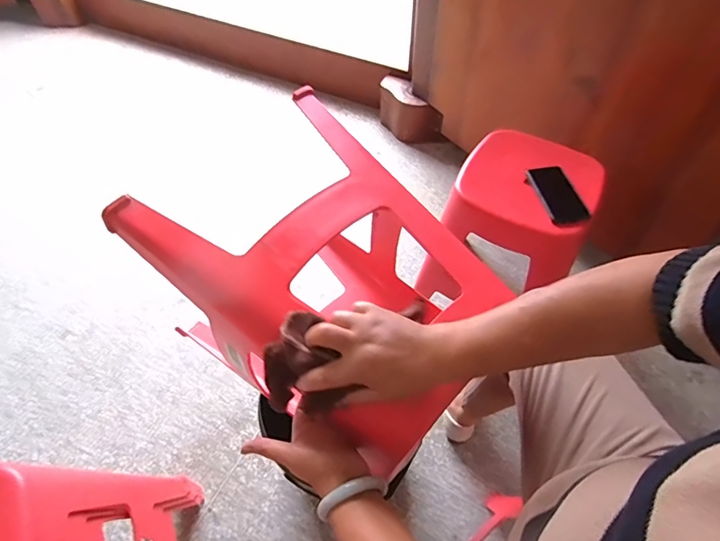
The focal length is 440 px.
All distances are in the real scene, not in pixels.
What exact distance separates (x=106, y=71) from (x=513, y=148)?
6.689 ft

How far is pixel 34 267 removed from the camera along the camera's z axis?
1421 mm

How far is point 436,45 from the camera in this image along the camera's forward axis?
60.39 inches

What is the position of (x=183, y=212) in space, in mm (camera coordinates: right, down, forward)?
(-630, -209, 1593)

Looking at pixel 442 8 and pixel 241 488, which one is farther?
pixel 442 8

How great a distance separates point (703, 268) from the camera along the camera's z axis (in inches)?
13.04

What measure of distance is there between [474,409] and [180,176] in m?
1.389

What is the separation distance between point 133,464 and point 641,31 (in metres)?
1.658

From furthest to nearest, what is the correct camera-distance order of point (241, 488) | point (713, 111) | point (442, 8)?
1. point (442, 8)
2. point (713, 111)
3. point (241, 488)

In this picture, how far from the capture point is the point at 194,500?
3.176 feet

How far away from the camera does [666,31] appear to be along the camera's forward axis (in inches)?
43.20

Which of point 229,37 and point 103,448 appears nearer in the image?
point 103,448

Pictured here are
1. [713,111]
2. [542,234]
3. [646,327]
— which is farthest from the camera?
[713,111]

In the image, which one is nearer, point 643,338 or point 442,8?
point 643,338

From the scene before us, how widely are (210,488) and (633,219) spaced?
1.693m

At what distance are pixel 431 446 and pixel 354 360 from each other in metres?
0.723

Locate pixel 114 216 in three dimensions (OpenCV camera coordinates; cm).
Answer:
(-31.5, -6.9, 57.0)

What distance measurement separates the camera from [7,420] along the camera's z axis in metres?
1.116

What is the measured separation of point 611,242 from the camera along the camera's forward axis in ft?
6.055

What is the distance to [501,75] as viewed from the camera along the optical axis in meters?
1.526

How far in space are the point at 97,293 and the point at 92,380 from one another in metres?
0.297

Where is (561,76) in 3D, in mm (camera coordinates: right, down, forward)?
(640, -615, 1410)

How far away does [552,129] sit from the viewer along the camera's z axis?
158.6 centimetres
